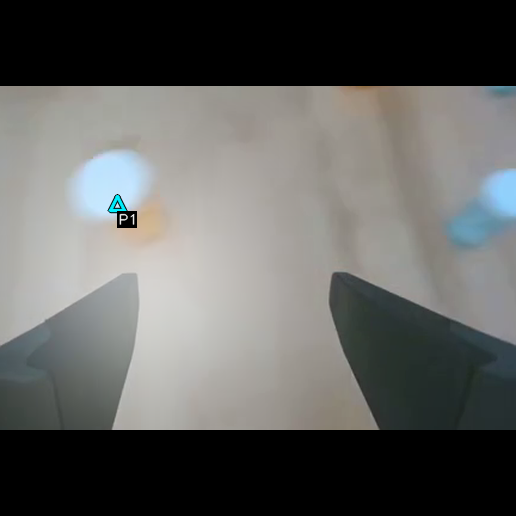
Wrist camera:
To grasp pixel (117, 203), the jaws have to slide left.
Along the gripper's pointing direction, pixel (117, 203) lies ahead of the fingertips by 11.9 cm.
